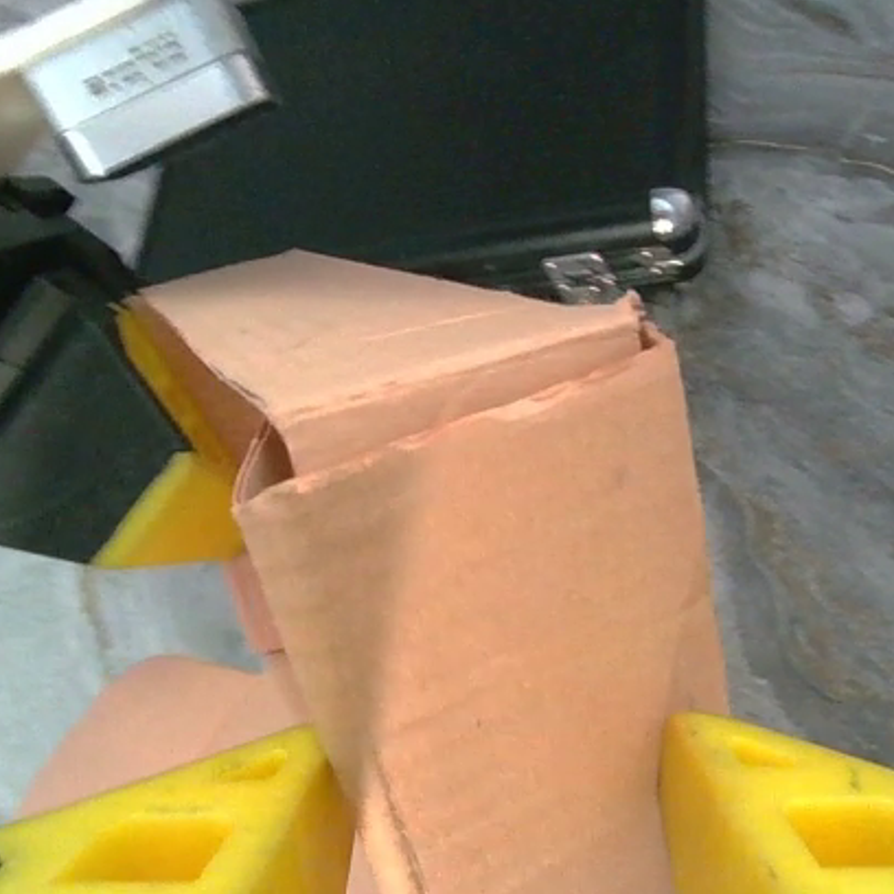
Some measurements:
Compute the lateral displacement of the black case at (452, 106) from the center of the fingertips. I need it in inches. 0.8 in left.
What is the up/down distance the TCP must travel in the tool frame to align with the black case at (452, 106) in inches? 1.6 in up.
How far should I advance the hand so its fingertips are level with the black case at (452, 106) in inches? 14.3 in.
